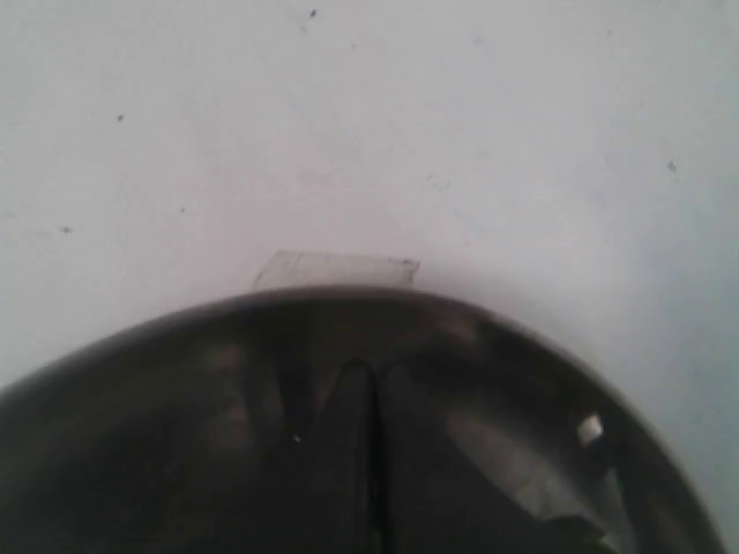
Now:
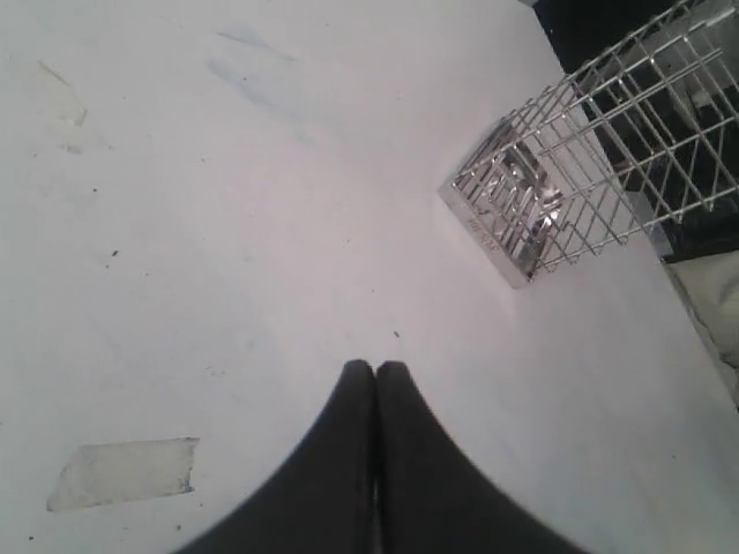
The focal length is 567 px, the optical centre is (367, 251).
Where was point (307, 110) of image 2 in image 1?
out of view
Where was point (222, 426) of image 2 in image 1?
[448, 249]
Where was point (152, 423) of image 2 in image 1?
[364, 233]
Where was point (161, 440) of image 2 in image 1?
[374, 256]
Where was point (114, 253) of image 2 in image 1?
[311, 7]
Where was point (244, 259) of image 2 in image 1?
[475, 33]
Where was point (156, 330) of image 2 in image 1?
[365, 116]
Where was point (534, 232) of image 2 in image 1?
out of view
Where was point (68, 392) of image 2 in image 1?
[261, 181]
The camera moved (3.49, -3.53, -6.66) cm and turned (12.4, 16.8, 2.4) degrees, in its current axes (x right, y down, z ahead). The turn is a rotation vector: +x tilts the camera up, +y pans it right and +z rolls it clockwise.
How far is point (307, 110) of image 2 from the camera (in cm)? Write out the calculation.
Same point in image 1: out of view, so can't triangulate
Estimated depth ≈ 36.8 cm
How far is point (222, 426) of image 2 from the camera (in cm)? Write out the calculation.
Same point in image 1: (448, 249)
Lens distortion: small
With the camera's turn undone = (448, 249) rotated by (-12.4, -16.8, -2.4) degrees = (282, 375)
Parallax in x = 282 - 222 = 60 px
Pixels from centre = 282 - 367 = -85 px
Depth = (focal length × move right - pixels from centre × move ahead) / parallax = (567 × 3.49 - (-85) × (-6.66)) / 60 = (1978.83 - 566.1) / 60 = 1412.73 / 60 = 23.5 cm
